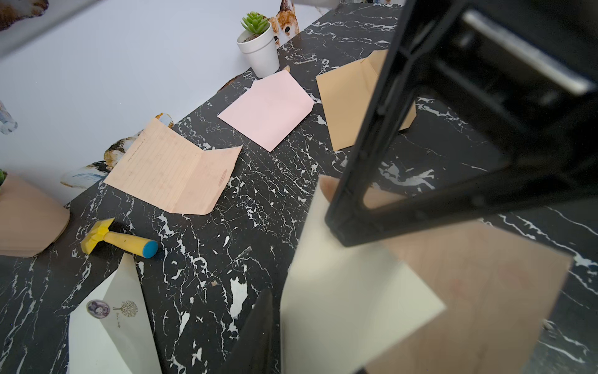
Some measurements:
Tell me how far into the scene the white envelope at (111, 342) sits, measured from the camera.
around 22.4 centimetres
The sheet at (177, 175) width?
around 17.0 centimetres
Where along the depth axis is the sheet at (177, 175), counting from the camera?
around 39.3 centimetres
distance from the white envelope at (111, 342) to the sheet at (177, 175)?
around 24.2 centimetres
